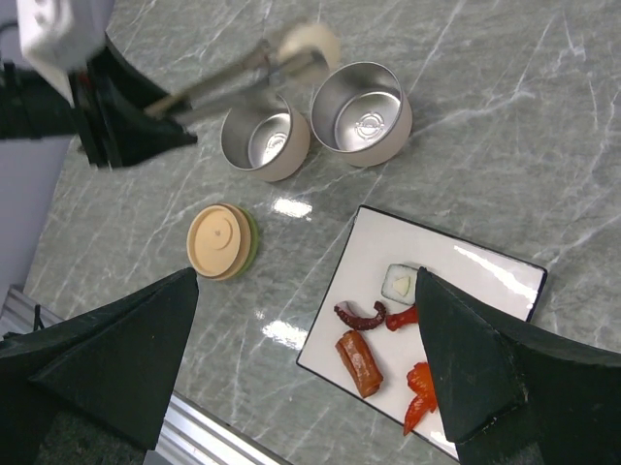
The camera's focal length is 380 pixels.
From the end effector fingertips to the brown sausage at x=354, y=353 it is 32.1 centimetres.
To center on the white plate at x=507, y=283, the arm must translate right.
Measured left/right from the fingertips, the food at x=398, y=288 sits 9.4 centimetres to the right.
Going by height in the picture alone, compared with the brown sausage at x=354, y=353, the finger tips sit higher.
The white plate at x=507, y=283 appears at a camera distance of 39.1 centimetres.
